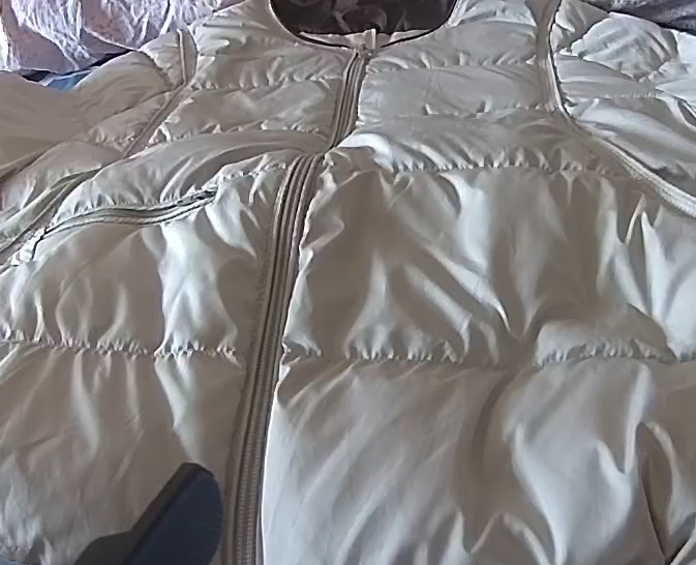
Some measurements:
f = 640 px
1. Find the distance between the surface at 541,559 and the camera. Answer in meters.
It's roughly 0.17 meters from the lens.
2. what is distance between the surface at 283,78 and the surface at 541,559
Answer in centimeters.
Looks like 42 centimeters.
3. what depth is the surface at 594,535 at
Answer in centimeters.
Close to 16 centimeters.
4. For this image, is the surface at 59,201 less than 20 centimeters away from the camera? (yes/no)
no
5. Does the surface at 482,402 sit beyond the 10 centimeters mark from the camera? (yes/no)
yes
